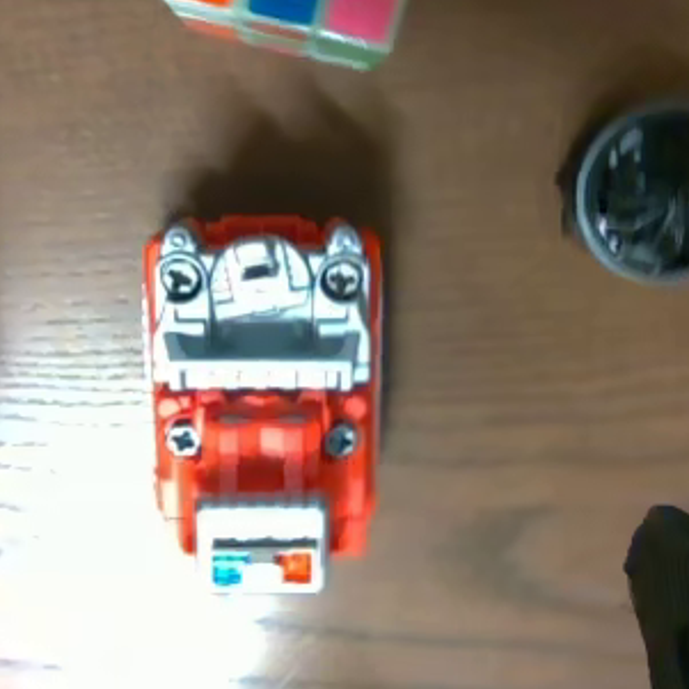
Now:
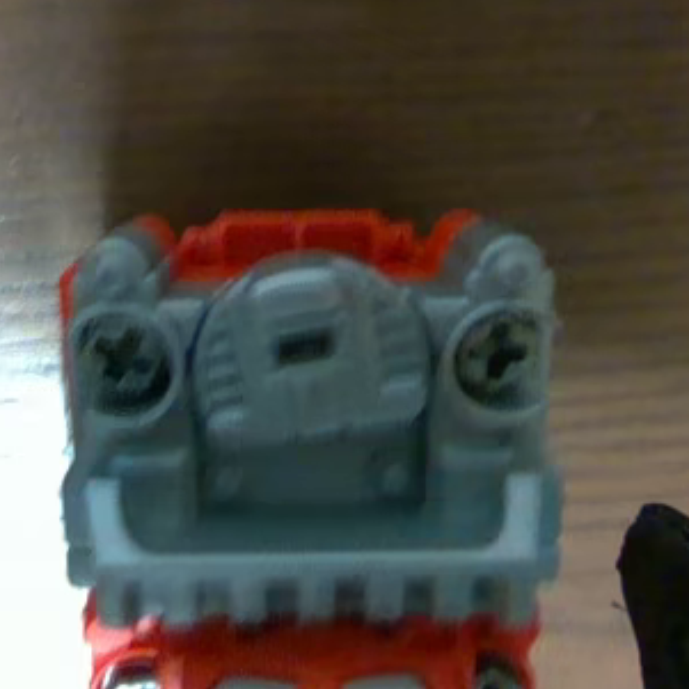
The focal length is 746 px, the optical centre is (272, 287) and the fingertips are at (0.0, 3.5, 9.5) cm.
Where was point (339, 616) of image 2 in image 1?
[271, 389]
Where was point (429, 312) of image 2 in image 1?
[311, 260]
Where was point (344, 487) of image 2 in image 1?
[275, 335]
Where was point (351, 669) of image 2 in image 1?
[275, 413]
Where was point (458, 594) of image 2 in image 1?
[320, 378]
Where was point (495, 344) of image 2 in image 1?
[341, 274]
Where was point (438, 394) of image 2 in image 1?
[316, 294]
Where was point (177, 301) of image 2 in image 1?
[203, 254]
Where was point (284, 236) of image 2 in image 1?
[254, 227]
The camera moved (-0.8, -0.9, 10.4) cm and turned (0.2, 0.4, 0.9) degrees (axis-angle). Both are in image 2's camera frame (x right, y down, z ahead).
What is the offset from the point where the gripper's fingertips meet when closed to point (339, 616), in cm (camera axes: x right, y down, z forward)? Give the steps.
In image 1: (271, 389)
Lens distortion: small
Corrected for the turn = (271, 389) rotated by (-0.2, -0.4, -0.9) degrees = (267, 392)
Disparity in y = 392 - 616 = -224 px
Pixels from centre = 392 - 287 = 105 px
Depth = (focal length * move down - pixels from centre * move ahead) / disparity = (746 * (-0.9) - 105 * 10.4) / (-224) = (-671.4 - 1092) / (-224) = -1763.4 / (-224) = 7.9 cm
Right of the camera = (x - centre x) * depth / focal length = (339 - 272) * 7.9 / 746 = 0.7 cm
Down from the camera = (y - centre y) * depth / focal length = (616 - 287) * 7.9 / 746 = 3.5 cm
Offset = (right, down, depth) - fingertips = (0.7, 3.5, 7.9) - (0.0, 3.5, 9.5) = (0.7, 0.0, -1.6) cm
Would closing now pinch that exact spot? yes
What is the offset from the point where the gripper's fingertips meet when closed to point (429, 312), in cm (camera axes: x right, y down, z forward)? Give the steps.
In image 1: (311, 260)
Lens distortion: small
Corrected for the turn = (311, 260) rotated by (-0.2, -0.4, -0.9) degrees = (305, 262)
Disparity in x = 305 - 429 = -124 px
Pixels from centre = 305 - 272 = 33 px
Depth = (focal length * move right - pixels from centre * move ahead) / disparity = (746 * (-0.8) - 33 * 10.4) / (-124) = (-596.8 - 343.2) / (-124) = -940 / (-124) = 7.6 cm
Right of the camera = (x - centre x) * depth / focal length = (429 - 272) * 7.6 / 746 = 1.6 cm
Down from the camera = (y - centre y) * depth / focal length = (312 - 287) * 7.6 / 746 = 0.3 cm
Offset = (right, down, depth) - fingertips = (1.6, 0.3, 7.6) - (0.0, 3.5, 9.5) = (1.6, -3.2, -1.9) cm
Would closing now pinch that exact spot? no
